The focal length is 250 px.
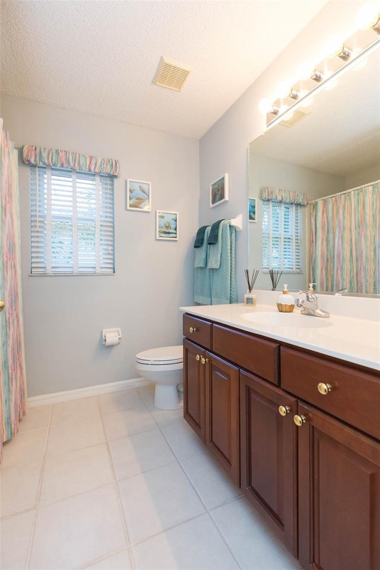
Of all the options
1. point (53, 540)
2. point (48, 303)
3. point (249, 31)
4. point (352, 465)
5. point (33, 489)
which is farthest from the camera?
point (48, 303)

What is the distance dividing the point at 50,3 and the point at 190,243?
179 centimetres

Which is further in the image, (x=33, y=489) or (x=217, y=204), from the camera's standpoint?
(x=217, y=204)

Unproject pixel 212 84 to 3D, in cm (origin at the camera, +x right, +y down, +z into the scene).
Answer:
(17, -145, 179)

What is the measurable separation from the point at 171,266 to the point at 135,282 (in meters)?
0.39

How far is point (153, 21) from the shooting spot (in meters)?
1.35

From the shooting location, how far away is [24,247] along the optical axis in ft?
6.46

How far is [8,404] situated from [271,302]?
1766mm

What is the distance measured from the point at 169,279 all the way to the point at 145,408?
1154mm

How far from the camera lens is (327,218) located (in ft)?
4.25

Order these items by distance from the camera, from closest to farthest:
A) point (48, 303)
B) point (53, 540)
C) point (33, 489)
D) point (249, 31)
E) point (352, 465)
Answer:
point (352, 465) → point (53, 540) → point (33, 489) → point (249, 31) → point (48, 303)

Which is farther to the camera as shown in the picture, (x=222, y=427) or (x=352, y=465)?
(x=222, y=427)

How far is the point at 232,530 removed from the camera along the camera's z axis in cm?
100

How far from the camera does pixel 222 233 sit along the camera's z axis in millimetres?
1963

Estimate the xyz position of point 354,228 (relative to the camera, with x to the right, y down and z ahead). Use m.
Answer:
(0.77, -0.27, 1.16)

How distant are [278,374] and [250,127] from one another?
1.76 metres

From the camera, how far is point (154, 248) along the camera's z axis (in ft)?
7.85

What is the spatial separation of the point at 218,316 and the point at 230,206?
45.1 inches

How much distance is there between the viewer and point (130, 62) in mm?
1605

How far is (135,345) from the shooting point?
2332 millimetres

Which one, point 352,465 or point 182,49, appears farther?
point 182,49

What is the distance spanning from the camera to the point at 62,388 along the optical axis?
2.11 m

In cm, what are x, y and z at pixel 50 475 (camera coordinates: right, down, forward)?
(-73, 99, 128)
